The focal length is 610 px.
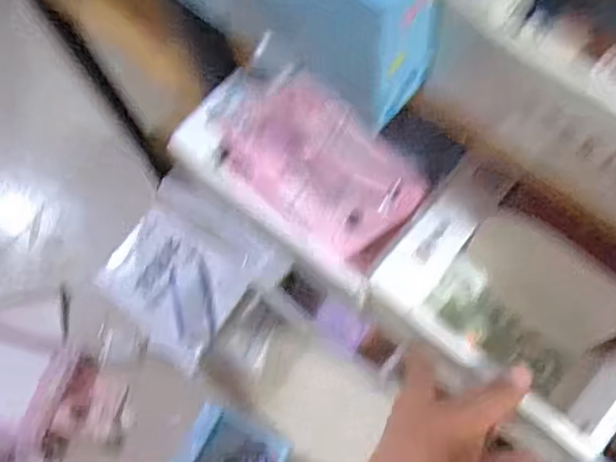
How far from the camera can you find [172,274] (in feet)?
3.731

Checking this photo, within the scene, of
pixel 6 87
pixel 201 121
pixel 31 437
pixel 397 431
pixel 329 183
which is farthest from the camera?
pixel 6 87

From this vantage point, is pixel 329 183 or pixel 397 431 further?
pixel 329 183

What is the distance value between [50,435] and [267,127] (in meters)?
0.957

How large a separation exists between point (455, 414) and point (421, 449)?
0.028 metres

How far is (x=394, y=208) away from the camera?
1.471ft

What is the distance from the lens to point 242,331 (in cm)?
117.4

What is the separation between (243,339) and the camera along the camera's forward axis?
46.35 inches

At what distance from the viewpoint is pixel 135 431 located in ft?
3.878

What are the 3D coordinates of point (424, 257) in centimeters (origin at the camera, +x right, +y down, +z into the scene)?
(8.0, 1.9, 42.1)

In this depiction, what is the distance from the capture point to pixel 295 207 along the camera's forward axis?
44.5 cm

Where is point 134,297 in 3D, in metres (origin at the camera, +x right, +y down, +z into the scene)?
(-0.321, 0.124, 1.157)

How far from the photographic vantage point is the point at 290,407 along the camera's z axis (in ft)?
3.934

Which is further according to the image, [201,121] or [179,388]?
[179,388]

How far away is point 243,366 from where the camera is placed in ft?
3.893

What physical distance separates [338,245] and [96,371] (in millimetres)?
918

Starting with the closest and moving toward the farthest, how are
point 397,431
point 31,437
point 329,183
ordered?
point 397,431 < point 329,183 < point 31,437

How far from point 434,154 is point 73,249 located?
1.009 m

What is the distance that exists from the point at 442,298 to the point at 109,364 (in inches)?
34.15

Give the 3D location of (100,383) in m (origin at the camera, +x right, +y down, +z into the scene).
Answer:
(-0.398, 0.293, 1.202)

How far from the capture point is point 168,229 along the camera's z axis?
45.19 inches

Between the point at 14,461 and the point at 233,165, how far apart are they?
3.173ft

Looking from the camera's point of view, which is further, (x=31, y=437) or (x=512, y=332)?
(x=31, y=437)
